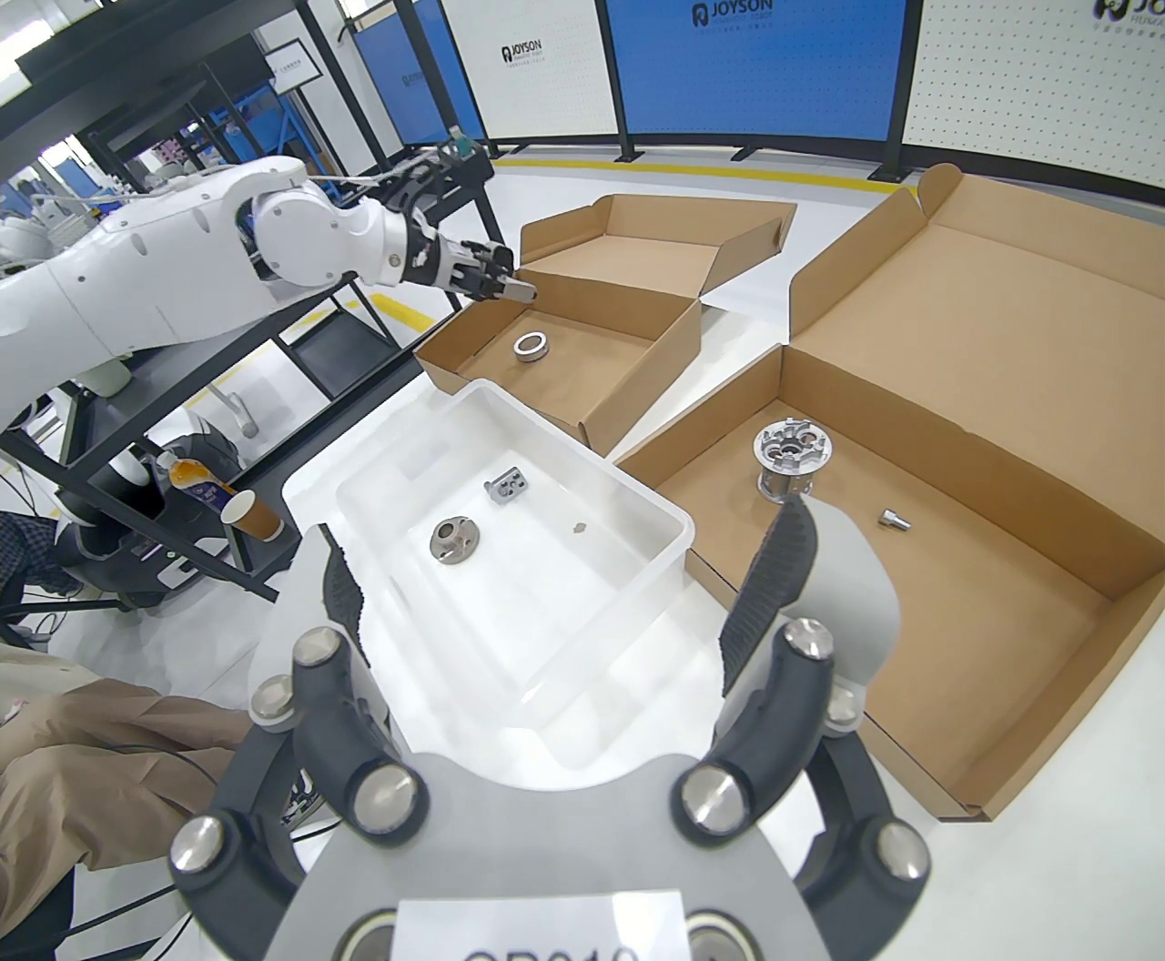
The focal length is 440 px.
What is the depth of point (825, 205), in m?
1.53
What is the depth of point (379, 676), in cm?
39.9
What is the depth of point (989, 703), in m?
0.26
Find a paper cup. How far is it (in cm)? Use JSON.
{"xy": [244, 511], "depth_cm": 83.7}
